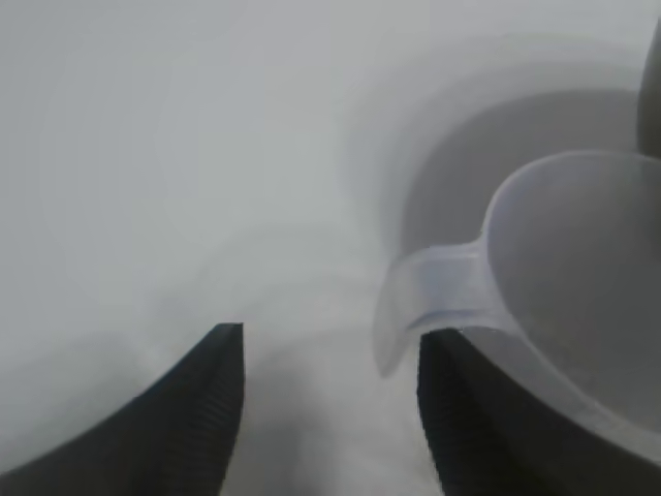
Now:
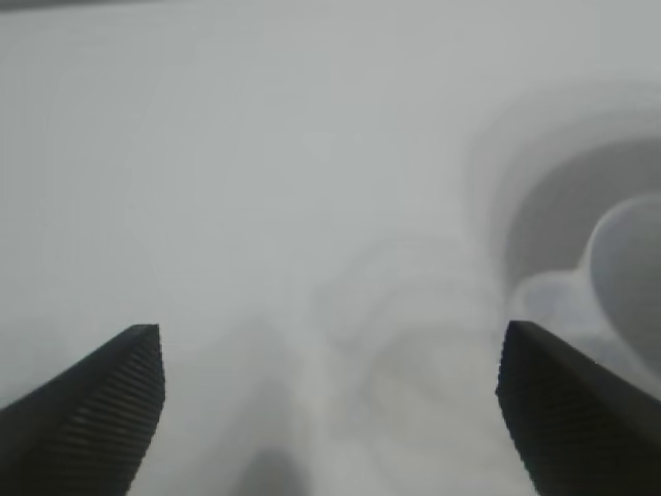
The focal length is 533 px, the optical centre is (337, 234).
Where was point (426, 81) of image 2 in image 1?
[303, 20]
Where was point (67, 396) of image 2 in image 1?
on the gripper
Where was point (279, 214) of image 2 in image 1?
[128, 194]
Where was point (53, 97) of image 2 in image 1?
out of view
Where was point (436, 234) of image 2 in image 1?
[327, 200]
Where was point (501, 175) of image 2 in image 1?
[397, 124]
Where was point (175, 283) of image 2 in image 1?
out of view
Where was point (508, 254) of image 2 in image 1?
[412, 217]
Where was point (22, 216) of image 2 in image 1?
out of view
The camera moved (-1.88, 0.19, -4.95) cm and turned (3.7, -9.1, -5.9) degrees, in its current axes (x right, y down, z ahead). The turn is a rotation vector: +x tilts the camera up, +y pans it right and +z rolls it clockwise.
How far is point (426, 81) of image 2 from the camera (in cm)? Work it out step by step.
Same point in image 1: (303, 20)
Lens distortion: small
Corrected for the turn = (303, 20) rotated by (-3.7, 9.1, 5.9) degrees = (408, 60)
Disparity in y = 60 - 81 = -21 px
Pixels from centre = 60 - 234 = -174 px
Depth = (focal length * move down - pixels from centre * move ahead) / disparity = (533 * 0.19 - (-174) * (-4.95)) / (-21) = (101.27 - 861.3) / (-21) = -760.03 / (-21) = 36.2 cm
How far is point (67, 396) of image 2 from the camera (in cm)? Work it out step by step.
Same point in image 1: it moves with the camera, so can't triangulate
Estimated depth ~ 8.8 cm
